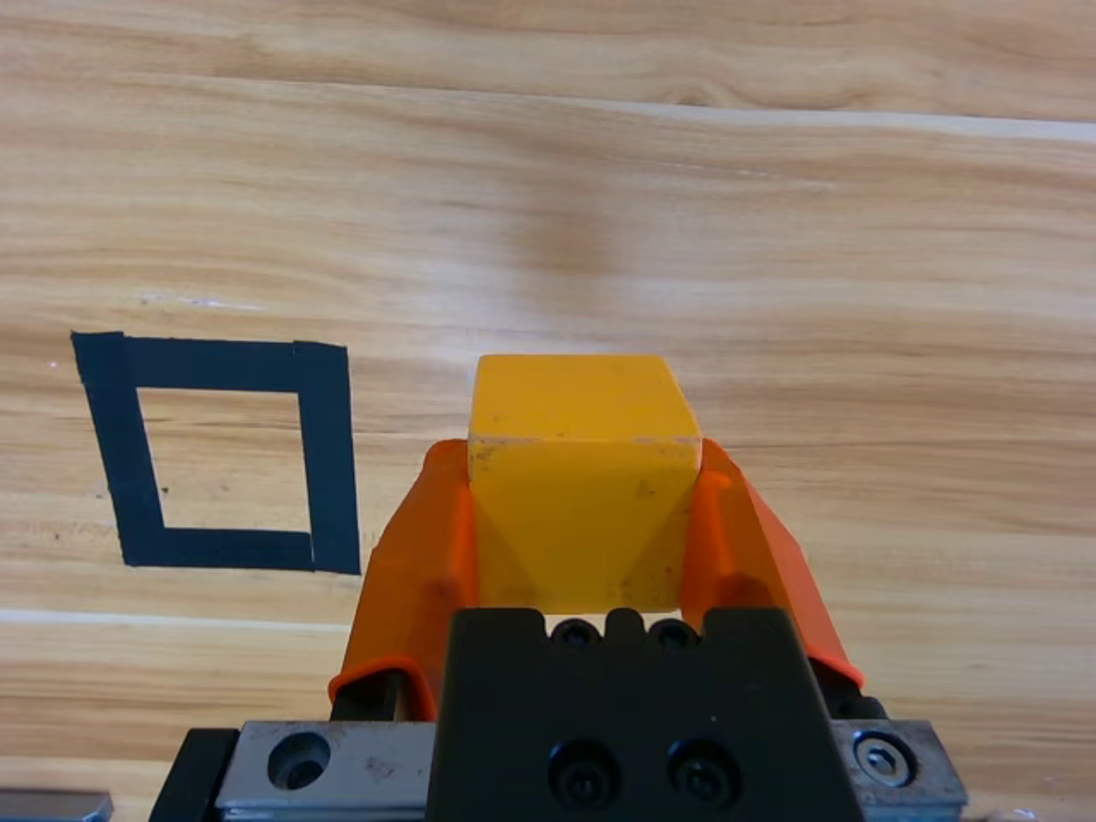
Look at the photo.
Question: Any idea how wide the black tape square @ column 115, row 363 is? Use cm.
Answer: About 10.0cm, judging by the image.

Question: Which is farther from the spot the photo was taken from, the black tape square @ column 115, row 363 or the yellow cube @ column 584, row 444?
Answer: The black tape square lies farther out.

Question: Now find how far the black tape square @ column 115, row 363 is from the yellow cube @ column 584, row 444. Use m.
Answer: They're about 0.215m apart.

